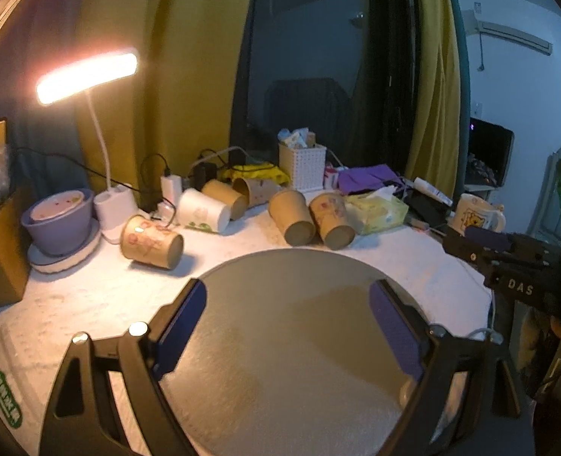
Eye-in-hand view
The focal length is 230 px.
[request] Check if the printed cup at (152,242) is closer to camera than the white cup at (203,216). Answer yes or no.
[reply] Yes.
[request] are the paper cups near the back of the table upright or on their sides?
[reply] On their sides
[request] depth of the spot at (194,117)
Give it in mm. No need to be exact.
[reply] About 405mm.
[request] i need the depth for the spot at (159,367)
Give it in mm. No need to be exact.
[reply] About 62mm.
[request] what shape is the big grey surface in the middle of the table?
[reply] Round
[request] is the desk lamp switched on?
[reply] Yes, it's on
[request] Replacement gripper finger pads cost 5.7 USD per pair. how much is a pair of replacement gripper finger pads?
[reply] A pair costs 5.7 USD.
